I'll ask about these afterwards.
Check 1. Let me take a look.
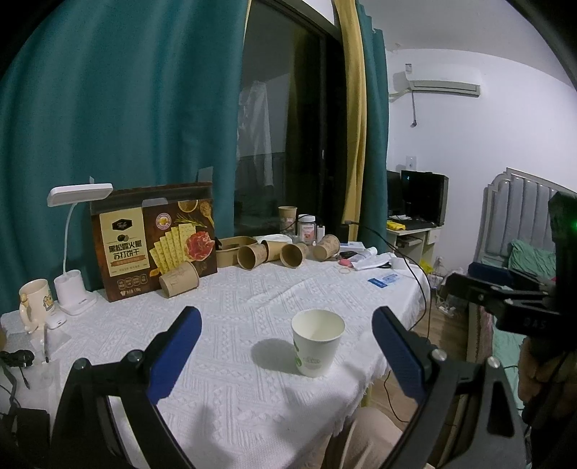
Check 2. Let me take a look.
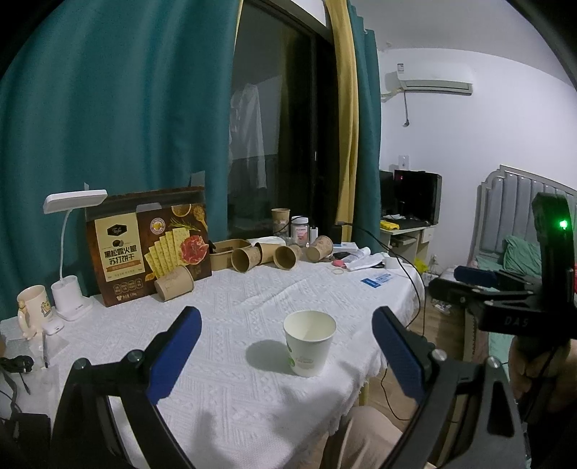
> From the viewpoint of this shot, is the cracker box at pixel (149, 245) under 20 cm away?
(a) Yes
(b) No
b
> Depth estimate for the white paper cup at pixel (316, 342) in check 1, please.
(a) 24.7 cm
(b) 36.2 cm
a
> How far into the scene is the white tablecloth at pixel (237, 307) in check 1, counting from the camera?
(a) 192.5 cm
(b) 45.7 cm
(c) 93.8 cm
b
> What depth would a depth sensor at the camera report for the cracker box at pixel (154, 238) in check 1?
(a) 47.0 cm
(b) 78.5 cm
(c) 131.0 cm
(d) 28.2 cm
a
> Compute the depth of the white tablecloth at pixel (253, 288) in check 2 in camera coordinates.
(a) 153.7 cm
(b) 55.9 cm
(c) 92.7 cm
b
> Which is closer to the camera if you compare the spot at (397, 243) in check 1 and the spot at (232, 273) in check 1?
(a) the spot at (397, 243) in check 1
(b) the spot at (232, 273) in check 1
b
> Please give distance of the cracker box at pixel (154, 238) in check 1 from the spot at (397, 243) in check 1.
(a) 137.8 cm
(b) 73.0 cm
a
